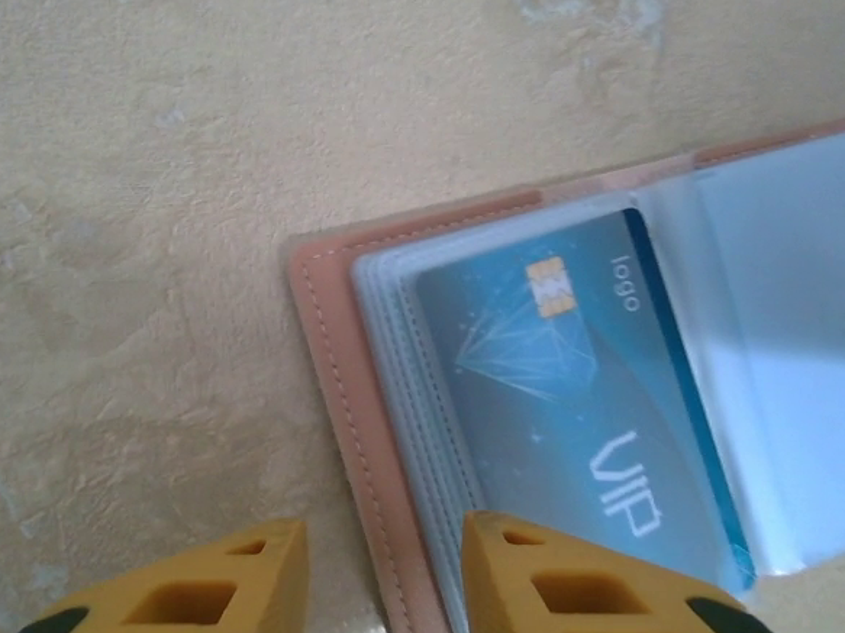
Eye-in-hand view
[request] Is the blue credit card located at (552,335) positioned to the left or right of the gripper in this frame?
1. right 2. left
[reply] 1. right
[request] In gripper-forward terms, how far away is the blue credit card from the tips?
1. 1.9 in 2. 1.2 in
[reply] 2. 1.2 in
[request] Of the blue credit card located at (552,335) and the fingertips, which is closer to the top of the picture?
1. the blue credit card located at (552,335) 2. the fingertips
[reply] 1. the blue credit card located at (552,335)
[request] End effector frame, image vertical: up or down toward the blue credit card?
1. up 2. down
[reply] 1. up
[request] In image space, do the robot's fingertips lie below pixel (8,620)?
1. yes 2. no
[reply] 2. no
